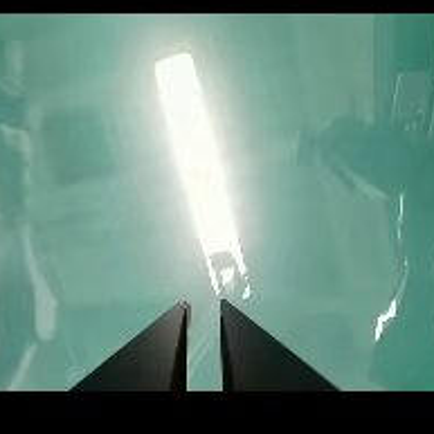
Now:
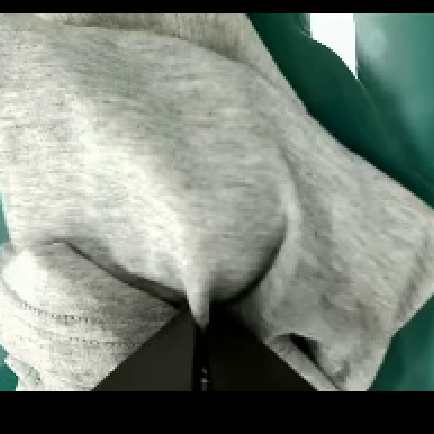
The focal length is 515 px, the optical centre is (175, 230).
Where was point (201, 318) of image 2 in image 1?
moved
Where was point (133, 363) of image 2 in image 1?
on the gripper
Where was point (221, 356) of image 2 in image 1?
on the gripper
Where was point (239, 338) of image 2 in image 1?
on the gripper
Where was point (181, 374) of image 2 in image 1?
on the gripper
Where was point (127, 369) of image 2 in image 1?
on the gripper
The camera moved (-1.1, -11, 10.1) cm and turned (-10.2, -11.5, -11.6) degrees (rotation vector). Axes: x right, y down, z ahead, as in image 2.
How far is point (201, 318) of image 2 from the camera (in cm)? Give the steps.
Match in image 1: it moved, so can't triangulate
Depth by eye ~ 17.8 cm
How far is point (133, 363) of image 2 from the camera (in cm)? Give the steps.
Match in image 1: it moves with the camera, so can't triangulate
Depth by eye ~ 14.0 cm
